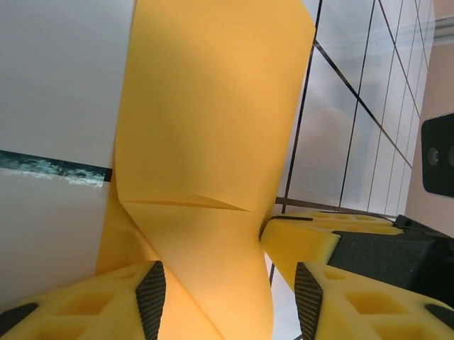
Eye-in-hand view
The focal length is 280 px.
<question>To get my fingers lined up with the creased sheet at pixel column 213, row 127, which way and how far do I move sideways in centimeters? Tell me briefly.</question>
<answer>0.6 cm to the left, roughly.</answer>
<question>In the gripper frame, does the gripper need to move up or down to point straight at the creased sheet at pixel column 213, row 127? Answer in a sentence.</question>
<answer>You'd move up.</answer>
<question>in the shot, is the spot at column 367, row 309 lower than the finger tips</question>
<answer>Yes.</answer>
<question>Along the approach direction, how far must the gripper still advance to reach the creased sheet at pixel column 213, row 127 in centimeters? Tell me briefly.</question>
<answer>Close to 4.1 cm.</answer>
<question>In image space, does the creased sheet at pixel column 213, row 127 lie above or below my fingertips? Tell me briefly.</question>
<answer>The creased sheet at pixel column 213, row 127 appears above the fingertips in the 2D image.</answer>
